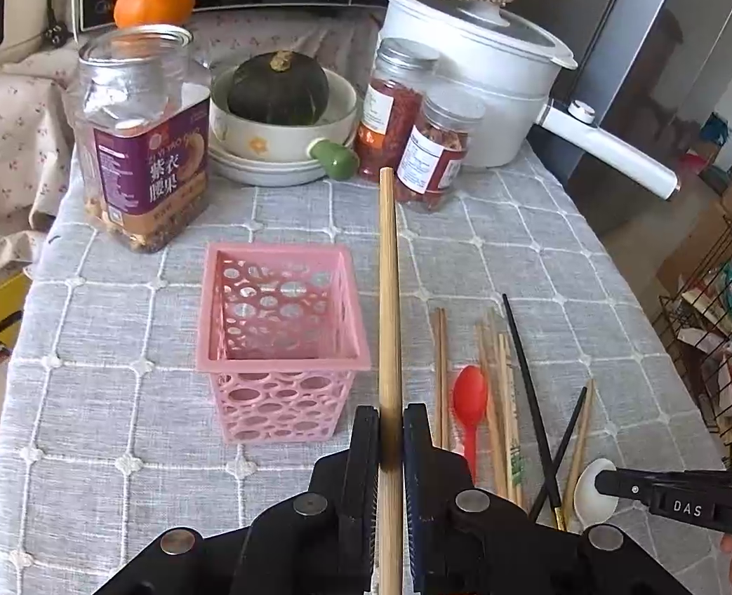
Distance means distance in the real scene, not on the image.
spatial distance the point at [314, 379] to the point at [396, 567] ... 107mm.
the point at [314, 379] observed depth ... 208mm.
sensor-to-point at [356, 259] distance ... 374mm.
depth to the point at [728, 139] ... 1743mm.
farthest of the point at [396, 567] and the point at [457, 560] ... The point at [396, 567].
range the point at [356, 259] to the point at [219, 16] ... 419mm.
